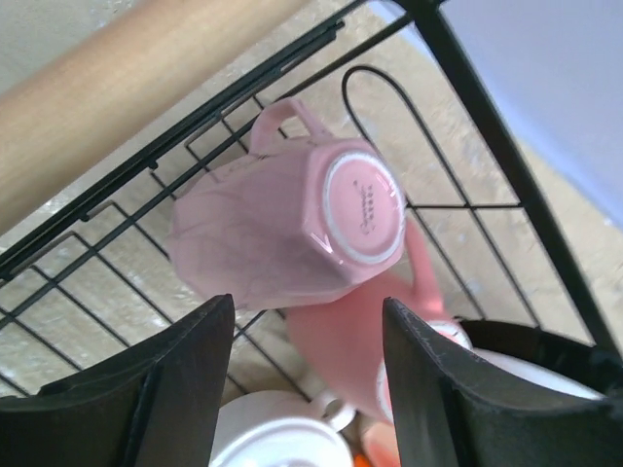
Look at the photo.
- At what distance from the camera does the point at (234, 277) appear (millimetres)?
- Roughly 197 millimetres
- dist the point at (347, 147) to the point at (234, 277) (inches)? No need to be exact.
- Roughly 3 inches
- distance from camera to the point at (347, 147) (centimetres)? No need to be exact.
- Roughly 17 centimetres
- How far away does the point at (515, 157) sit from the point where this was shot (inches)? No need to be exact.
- Roughly 7 inches
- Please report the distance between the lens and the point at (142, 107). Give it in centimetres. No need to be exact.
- Roughly 8 centimetres
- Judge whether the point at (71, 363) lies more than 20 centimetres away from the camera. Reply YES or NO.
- YES
